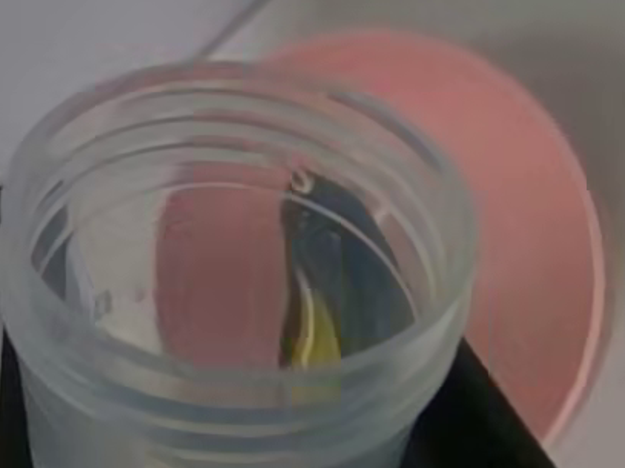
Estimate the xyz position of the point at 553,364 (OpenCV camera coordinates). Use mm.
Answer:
(63, 36, 290)

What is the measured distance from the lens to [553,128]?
0.884 ft

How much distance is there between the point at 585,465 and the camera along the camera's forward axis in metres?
0.343

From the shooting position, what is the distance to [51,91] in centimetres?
39.5

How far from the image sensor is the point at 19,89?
0.382 metres

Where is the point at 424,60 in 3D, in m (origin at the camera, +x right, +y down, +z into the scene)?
(0.031, -0.050, 0.301)

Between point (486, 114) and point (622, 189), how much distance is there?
0.182ft

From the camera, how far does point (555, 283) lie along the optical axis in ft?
1.053

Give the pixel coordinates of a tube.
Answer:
(224, 375)

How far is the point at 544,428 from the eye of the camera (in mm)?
274

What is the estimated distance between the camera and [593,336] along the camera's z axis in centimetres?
26.2

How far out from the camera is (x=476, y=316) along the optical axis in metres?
0.353
